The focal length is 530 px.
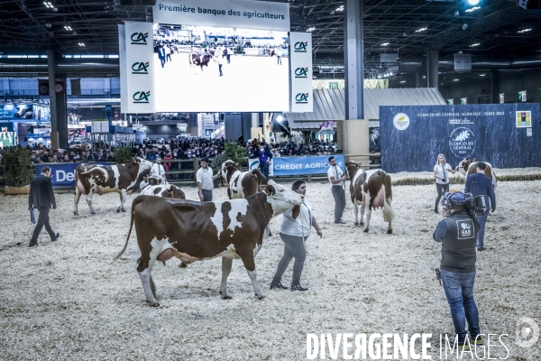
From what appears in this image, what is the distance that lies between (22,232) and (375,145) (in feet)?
73.7

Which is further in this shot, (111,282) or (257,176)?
(257,176)

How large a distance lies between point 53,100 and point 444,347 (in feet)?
107

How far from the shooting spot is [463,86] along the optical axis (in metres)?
58.9

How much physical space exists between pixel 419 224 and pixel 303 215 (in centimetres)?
620

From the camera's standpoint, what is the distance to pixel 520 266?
8.37 meters

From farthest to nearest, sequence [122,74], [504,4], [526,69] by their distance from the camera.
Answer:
[526,69], [504,4], [122,74]

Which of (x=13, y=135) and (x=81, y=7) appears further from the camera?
(x=13, y=135)

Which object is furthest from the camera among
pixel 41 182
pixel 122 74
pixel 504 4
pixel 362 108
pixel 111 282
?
pixel 504 4

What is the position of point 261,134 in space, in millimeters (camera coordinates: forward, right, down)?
(38031, -677, -3257)

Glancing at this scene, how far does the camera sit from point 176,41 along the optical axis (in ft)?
66.4

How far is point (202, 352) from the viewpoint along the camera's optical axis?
5.24m

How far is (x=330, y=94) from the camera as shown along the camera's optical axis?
36.5 m

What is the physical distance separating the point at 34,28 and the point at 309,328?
2945cm

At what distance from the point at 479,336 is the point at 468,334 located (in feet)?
0.63

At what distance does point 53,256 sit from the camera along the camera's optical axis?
9945mm

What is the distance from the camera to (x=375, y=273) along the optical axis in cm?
819

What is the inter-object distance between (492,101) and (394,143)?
91.2 ft

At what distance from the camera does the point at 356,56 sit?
23.3 metres

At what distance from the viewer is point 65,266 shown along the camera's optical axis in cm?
912

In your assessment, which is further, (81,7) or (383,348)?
(81,7)

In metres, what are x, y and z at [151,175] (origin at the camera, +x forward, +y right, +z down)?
(11.77, -2.63, -0.11)

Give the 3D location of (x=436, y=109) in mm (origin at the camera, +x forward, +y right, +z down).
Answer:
(23641, 7397, -3147)
